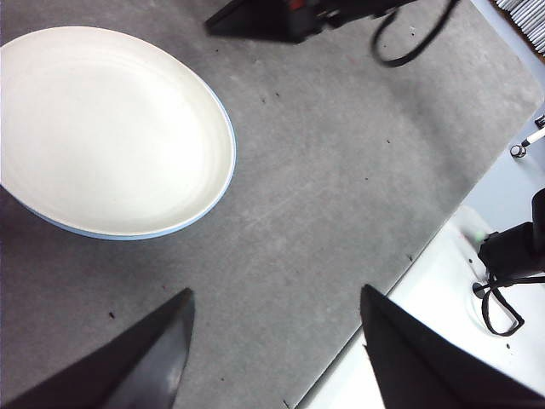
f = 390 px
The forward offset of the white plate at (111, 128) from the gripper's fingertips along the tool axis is 21.1 centimeters.
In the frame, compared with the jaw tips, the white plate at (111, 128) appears higher.
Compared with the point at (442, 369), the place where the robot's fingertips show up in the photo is higher.
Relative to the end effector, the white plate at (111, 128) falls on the left.
